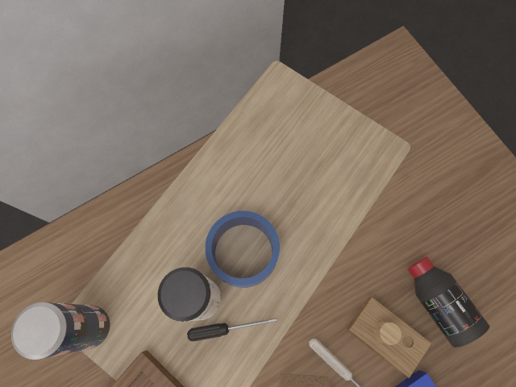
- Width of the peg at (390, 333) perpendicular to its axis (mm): 25
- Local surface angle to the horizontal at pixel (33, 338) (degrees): 0
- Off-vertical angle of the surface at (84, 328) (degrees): 0
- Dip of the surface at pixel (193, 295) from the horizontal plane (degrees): 0
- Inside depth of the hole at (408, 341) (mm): 4
